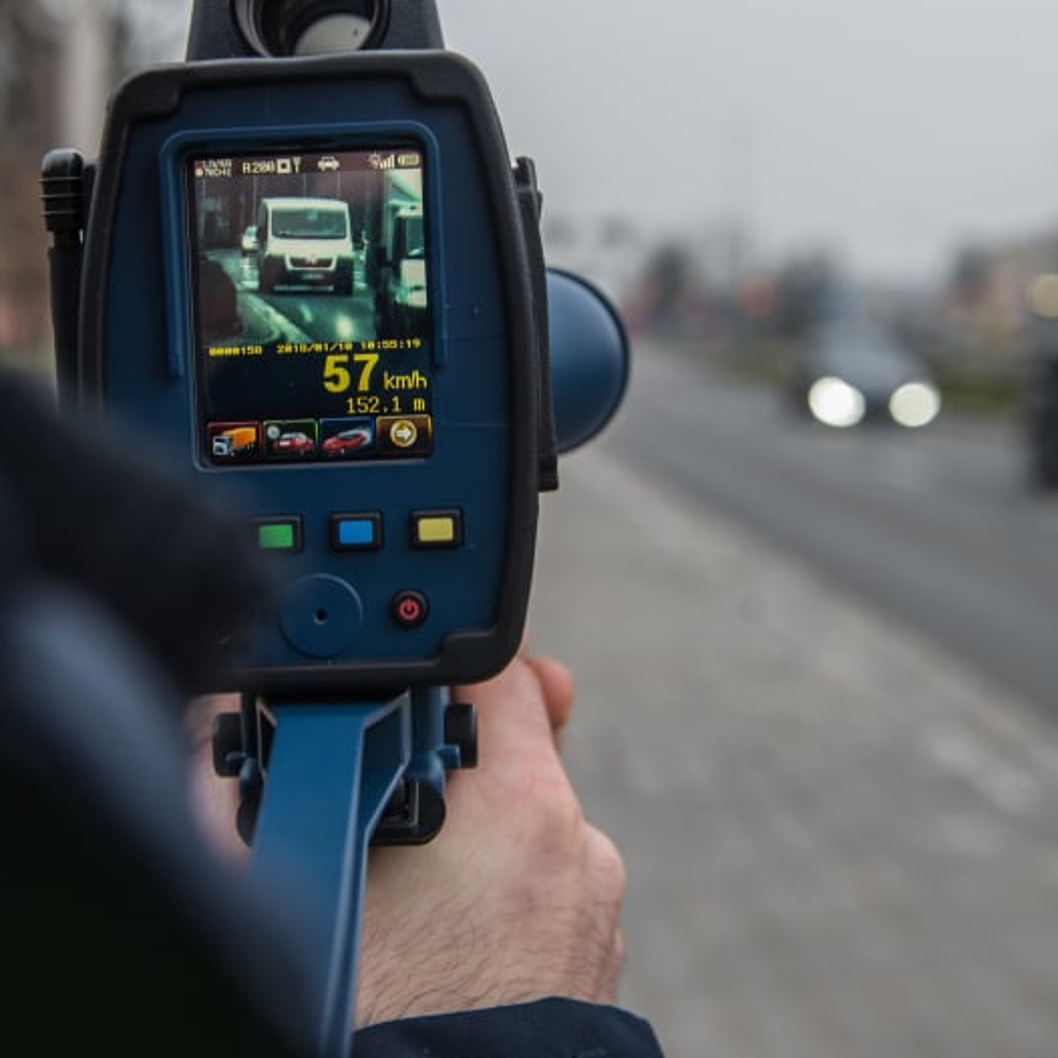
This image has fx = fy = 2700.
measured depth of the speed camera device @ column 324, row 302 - 24.2 in
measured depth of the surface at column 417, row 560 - 24.2 in
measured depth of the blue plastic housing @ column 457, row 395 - 23.8 in
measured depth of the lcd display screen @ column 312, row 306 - 24.2 in
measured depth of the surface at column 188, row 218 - 24.4 in
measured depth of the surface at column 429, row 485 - 24.1 in
